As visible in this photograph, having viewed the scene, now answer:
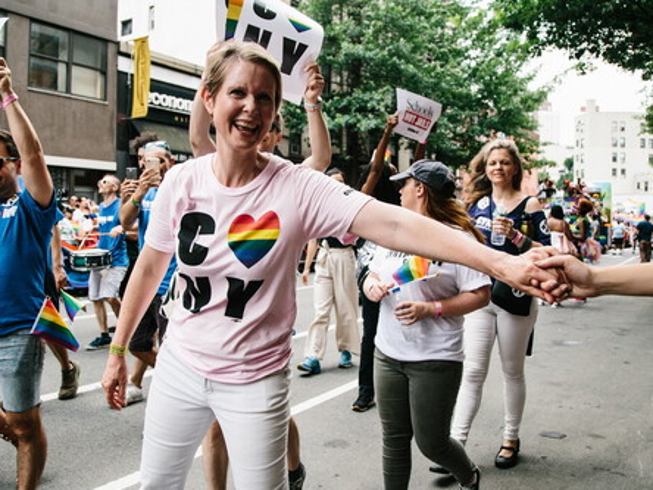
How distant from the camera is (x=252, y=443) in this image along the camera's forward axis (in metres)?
2.10

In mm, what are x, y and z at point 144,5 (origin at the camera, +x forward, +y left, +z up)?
(29831, 9550, 12609)

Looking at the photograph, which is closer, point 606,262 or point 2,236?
point 2,236

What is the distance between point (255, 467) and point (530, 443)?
10.7 ft

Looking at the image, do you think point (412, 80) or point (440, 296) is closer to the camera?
point (440, 296)

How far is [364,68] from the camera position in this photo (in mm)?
24833

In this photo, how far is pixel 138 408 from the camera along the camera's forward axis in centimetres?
516

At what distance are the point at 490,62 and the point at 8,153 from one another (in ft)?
81.9

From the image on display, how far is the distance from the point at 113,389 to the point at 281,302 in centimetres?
82

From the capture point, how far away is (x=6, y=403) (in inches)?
118

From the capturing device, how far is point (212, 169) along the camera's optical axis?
7.56ft

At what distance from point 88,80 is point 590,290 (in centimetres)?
1972

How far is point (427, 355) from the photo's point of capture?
3.08m

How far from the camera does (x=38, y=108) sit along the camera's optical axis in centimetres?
1691

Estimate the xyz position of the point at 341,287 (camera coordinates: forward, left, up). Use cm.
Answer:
(661, -17, -48)

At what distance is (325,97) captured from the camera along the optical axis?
26.0m

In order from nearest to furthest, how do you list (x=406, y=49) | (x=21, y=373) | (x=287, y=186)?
(x=287, y=186) → (x=21, y=373) → (x=406, y=49)

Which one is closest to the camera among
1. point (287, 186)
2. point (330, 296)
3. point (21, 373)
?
point (287, 186)

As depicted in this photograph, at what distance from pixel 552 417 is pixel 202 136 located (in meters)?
4.07

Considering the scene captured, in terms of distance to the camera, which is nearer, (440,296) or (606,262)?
(440,296)

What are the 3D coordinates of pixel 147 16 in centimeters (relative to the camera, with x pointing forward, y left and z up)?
(2967, 934, 1192)

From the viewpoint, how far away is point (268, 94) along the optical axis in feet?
7.30

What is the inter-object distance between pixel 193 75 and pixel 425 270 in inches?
850
